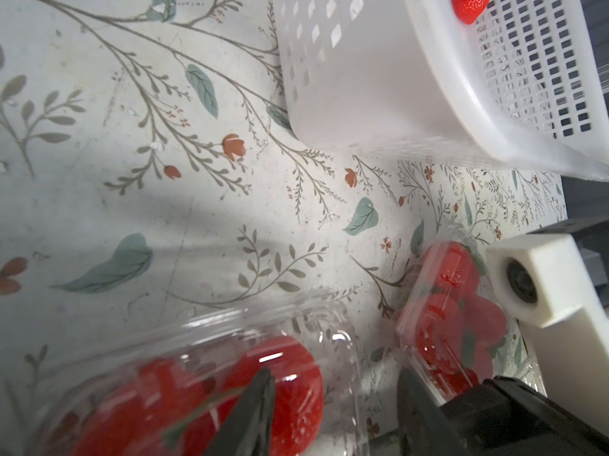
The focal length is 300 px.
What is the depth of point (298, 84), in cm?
14.7
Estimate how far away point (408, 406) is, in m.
0.080
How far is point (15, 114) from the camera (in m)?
0.095
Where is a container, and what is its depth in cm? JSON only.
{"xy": [104, 439], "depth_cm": 7.7}
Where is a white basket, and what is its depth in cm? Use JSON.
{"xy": [403, 83], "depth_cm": 8.9}
